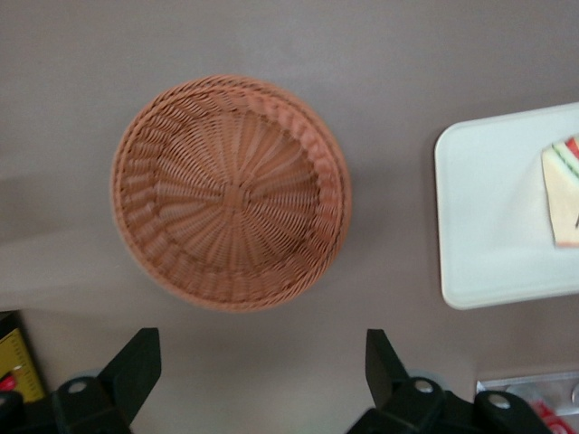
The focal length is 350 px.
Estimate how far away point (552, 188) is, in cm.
46.7
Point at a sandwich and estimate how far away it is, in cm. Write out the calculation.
Position in the image: (562, 190)
Endpoints: (560, 141), (560, 247)
Apparent span = 247 − 141 = 106 px
Physical span ≈ 14.8 cm
Distance from the camera = focal length × physical span / apparent span = 350 × 14.8 / 106 = 48.9 cm
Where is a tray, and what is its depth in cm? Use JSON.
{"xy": [484, 226], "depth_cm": 48.4}
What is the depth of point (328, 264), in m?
0.442
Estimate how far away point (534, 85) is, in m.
0.433
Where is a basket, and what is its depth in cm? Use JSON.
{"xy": [231, 193], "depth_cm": 46.6}
